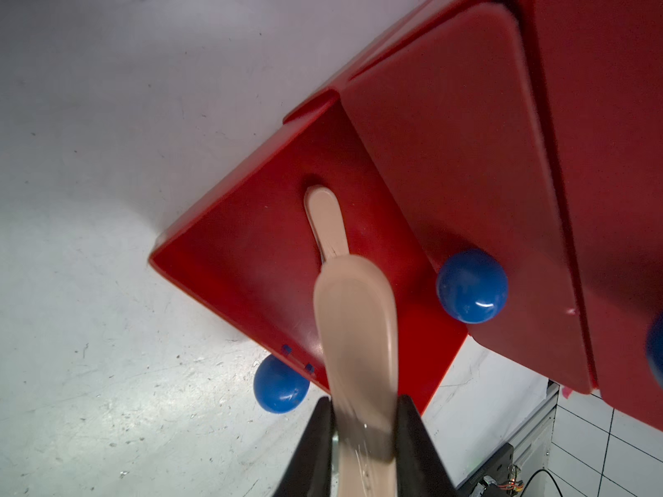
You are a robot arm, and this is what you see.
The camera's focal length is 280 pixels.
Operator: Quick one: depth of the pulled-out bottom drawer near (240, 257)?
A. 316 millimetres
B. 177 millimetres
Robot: B
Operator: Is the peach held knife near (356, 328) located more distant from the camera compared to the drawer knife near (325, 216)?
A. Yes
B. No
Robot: B
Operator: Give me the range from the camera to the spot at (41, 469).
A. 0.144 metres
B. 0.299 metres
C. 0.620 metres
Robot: A
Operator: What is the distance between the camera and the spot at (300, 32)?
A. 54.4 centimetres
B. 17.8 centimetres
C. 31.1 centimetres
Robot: B
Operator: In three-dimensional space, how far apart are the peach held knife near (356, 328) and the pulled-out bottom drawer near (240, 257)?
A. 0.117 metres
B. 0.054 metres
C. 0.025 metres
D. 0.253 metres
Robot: A
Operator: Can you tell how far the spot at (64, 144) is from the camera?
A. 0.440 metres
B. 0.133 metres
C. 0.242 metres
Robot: B
